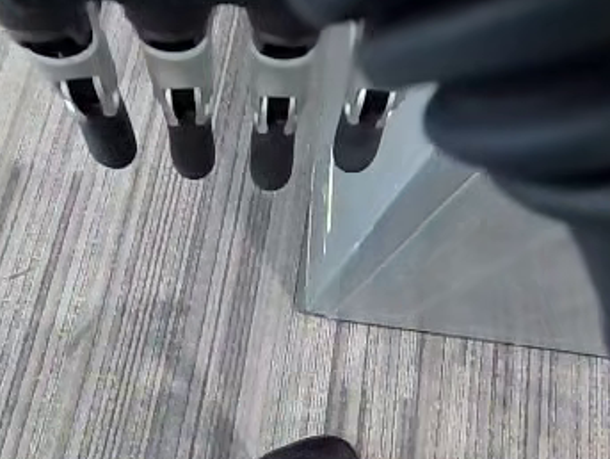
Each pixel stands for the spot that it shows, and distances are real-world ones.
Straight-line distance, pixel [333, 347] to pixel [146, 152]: 13.2 inches.
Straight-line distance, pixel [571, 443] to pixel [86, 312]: 22.7 inches.
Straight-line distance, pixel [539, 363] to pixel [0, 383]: 24.3 inches.
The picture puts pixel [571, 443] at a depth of 24.3 inches.
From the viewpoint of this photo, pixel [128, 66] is 28.3 inches away.
